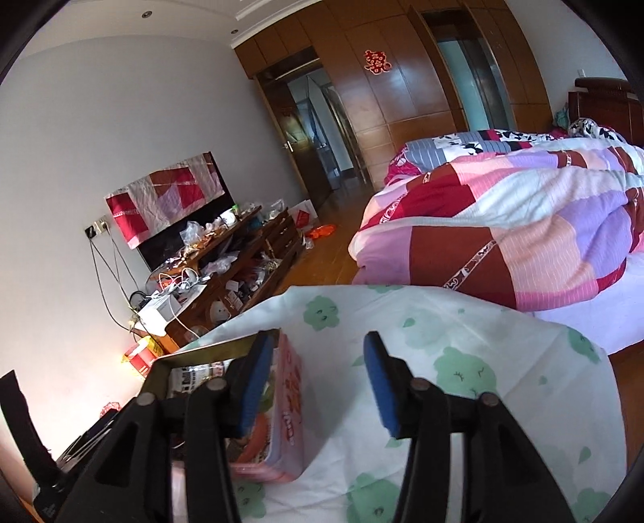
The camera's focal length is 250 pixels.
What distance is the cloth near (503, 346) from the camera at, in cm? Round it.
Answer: Approximately 15 cm
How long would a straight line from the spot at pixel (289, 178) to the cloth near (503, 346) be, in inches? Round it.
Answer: Approximately 119 in
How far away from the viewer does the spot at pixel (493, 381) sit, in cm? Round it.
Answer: Approximately 14 cm
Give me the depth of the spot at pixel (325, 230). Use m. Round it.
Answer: Approximately 2.32 m
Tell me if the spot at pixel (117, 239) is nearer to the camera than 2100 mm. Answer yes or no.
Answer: Yes
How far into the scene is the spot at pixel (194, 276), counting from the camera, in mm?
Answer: Approximately 1190 mm
